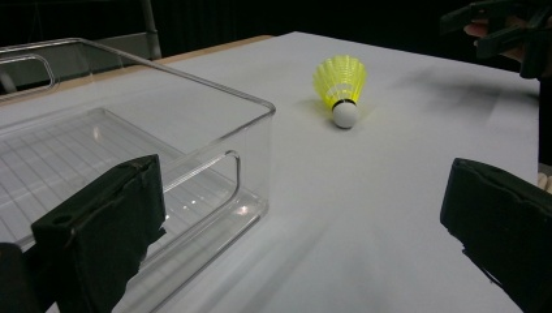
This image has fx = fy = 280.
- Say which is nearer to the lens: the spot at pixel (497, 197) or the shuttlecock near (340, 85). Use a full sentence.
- Of the spot at pixel (497, 197) and the shuttlecock near (340, 85), nearest the camera position is the spot at pixel (497, 197).
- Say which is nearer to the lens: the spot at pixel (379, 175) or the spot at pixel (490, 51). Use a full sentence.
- Of the spot at pixel (379, 175) and the spot at pixel (490, 51), nearest the camera position is the spot at pixel (379, 175).
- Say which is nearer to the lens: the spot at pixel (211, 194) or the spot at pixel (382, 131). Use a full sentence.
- Of the spot at pixel (211, 194) and the spot at pixel (382, 131), nearest the camera position is the spot at pixel (211, 194).
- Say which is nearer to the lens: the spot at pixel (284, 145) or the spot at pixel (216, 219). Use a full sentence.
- Of the spot at pixel (284, 145) and the spot at pixel (216, 219), nearest the camera position is the spot at pixel (216, 219).
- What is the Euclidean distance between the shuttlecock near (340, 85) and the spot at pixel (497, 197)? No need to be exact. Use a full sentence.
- Between the shuttlecock near (340, 85) and the spot at pixel (497, 197), the distance is 257mm.
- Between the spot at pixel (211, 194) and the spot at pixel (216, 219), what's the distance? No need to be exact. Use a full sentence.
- The segment joining the spot at pixel (211, 194) and the spot at pixel (216, 219) has a length of 42mm.
